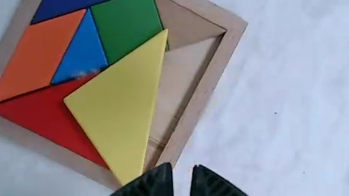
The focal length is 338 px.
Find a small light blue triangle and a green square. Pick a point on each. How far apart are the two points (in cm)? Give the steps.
Small light blue triangle: pixel (85, 54), depth ≈ 18.9 cm
Green square: pixel (126, 21), depth ≈ 19.1 cm
Offset in the image plane ≈ 3.0 cm
Depth offset = 19.1 - 18.9 = 0.2 cm
Distance = √(offset in the image plane² + depth offset²) = √(3.0² + 0.2²) = 3.0 cm
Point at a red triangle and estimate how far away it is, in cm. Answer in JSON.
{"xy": [44, 114], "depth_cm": 19.0}
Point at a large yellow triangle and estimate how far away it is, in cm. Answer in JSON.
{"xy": [122, 107], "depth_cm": 19.2}
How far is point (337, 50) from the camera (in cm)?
21.3
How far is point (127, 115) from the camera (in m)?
0.193
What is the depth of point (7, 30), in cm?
19.2
